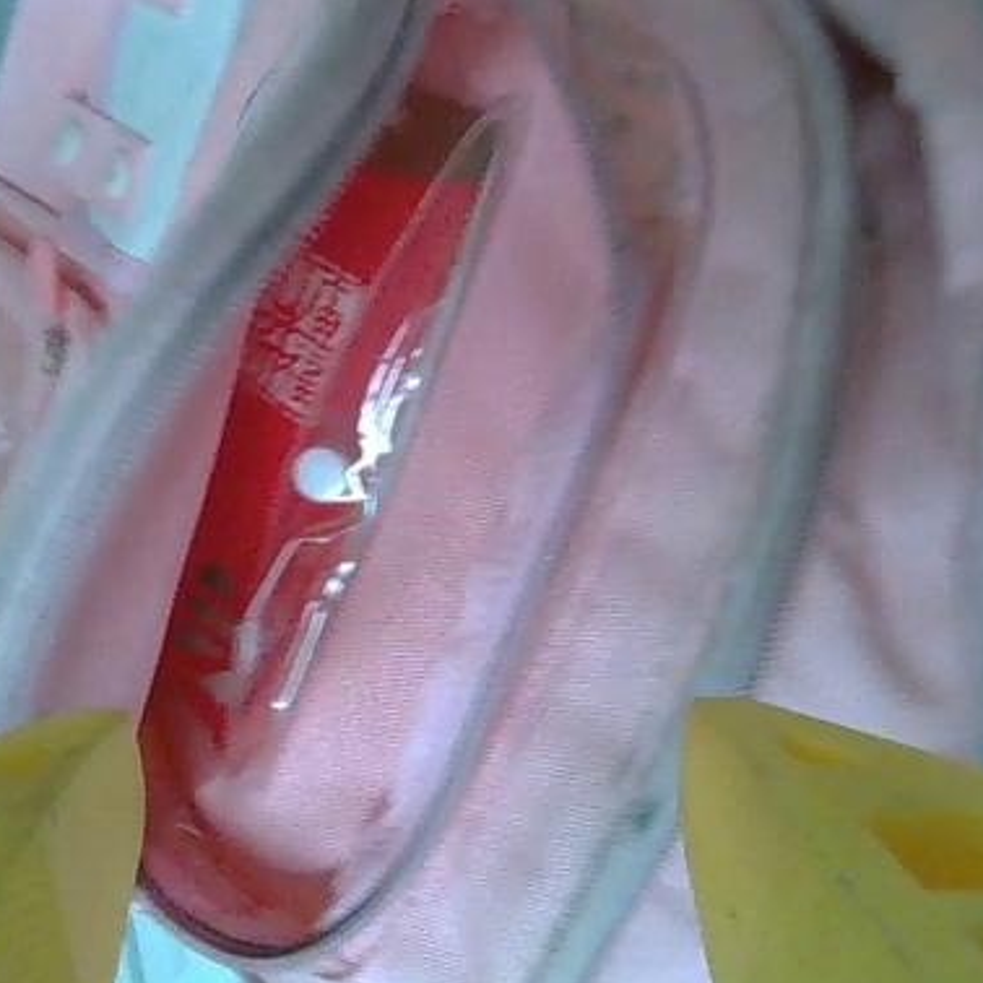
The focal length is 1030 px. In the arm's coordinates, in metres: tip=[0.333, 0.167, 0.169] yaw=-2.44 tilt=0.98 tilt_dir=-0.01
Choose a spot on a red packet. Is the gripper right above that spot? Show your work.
Red packet: pixel (344, 323)
Going straight down, the gripper lands at: (879, 642)
Error right in the image ≈ -0.093 m
Error up in the image ≈ 0.059 m
Image right, in the arm's axes = (cos(yaw), sin(yaw)) = (cos(-2.44), sin(-2.44)) = (-0.764, -0.645)
Image up, in the arm's axes = (-sin(yaw), cos(yaw)) = (0.645, -0.764)
Move = error right × image right + error up × image up = -0.093 × (-0.764, -0.645) + 0.059 × (0.645, -0.764) = (0.109, 0.015) m
Goal = tip + move = (0.333, 0.167) + (0.109, 0.015) = (0.442, 0.182) m
Length of the move = √(0.109² + 0.015²) = 0.110 m
Lined up (within 0.02 m)? 0.110 ≥ 0.02, so no
